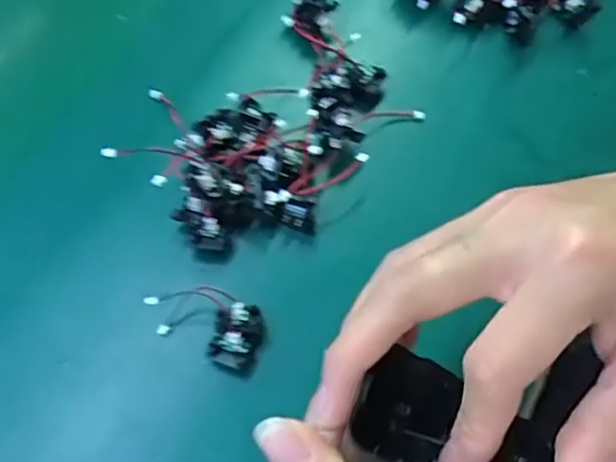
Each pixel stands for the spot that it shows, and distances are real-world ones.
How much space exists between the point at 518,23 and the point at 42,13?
25.52 inches

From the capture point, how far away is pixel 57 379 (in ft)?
1.02

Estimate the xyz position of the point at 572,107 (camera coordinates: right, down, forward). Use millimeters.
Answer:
(156, -73, 385)

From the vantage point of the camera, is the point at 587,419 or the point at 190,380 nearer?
the point at 587,419

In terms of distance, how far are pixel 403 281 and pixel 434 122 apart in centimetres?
19.6

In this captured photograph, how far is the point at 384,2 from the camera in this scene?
42.9 cm

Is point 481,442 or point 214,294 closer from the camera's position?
point 481,442

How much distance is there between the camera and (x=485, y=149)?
36.7 cm

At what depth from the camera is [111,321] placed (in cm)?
32.4

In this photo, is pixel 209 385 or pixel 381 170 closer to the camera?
pixel 209 385

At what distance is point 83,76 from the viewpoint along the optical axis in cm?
84.0

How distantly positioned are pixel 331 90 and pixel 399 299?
0.19 m

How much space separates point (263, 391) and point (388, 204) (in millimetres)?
121

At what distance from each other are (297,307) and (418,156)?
0.11 m

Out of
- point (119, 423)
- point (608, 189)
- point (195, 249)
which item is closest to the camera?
point (608, 189)

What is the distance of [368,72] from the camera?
0.38m

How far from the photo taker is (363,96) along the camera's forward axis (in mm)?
376

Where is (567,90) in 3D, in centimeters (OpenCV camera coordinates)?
(15.6, -8.5, 39.2)

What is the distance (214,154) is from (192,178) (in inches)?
0.96

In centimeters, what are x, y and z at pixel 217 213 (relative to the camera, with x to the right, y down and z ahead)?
(-4.8, -0.9, 33.8)

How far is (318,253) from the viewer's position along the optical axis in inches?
13.65

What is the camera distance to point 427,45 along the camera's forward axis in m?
0.41

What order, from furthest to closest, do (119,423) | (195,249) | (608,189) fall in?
(195,249)
(119,423)
(608,189)
